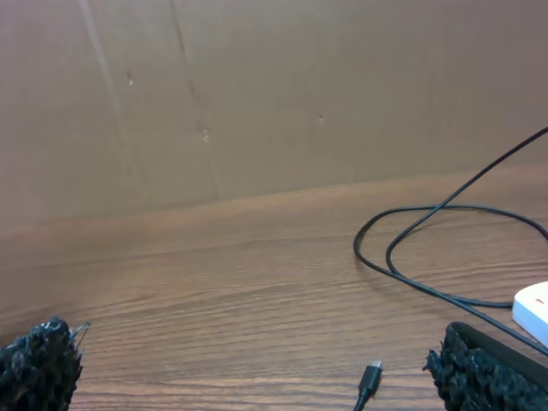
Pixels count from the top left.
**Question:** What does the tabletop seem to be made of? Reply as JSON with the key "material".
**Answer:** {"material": "wood or wood-effect laminate"}

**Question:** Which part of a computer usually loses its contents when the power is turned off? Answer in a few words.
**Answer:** The RAM (main memory)

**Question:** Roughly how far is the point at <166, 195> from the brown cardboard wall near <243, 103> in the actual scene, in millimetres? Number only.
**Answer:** 221

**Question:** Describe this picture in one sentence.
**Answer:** A wood-grain surface in front of a plain brownish wall has a looped black cable, a small black cable connector and part of a white object on it, with dark, rough-textured gripper fingers at the lower corners.

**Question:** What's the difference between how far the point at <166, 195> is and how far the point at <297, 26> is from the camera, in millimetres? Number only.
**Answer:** 129

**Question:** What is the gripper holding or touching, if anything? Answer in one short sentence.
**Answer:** The gripper doesn't appear to be holding anything.

